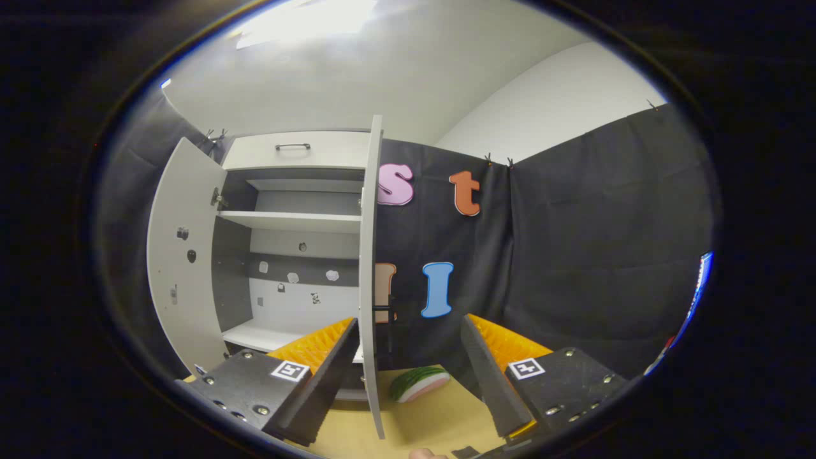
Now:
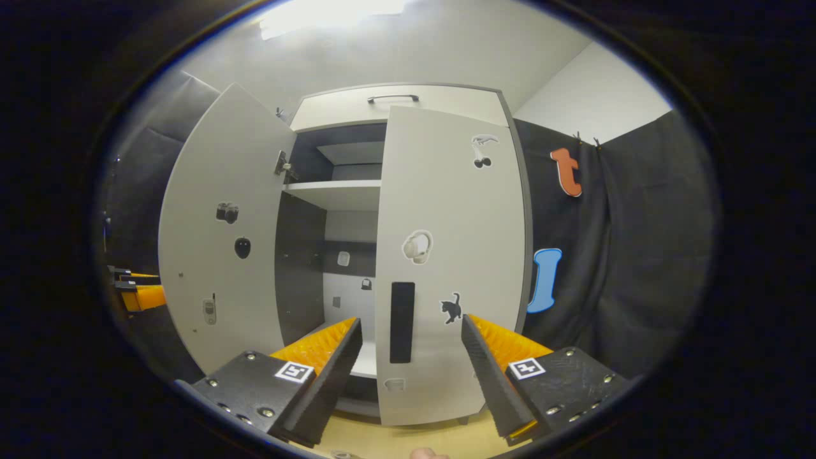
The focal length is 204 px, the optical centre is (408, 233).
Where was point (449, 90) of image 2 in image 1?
[337, 136]
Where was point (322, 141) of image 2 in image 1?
[247, 176]
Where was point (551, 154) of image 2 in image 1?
[449, 178]
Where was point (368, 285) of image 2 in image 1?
[282, 289]
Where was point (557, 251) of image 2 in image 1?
[448, 264]
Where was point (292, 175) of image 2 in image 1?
[224, 204]
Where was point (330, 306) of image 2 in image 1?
[256, 304]
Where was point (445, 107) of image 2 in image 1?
[327, 153]
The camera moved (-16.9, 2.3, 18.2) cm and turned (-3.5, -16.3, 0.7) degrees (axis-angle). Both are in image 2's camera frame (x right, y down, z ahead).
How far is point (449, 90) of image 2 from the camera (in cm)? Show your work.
Match in image 1: (337, 136)
Lens distortion: too large to triangulate
Depth ≈ 38.5 cm
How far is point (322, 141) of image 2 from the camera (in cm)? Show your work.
Match in image 1: (247, 176)
Lens distortion: too large to triangulate
Depth ≈ 44.9 cm
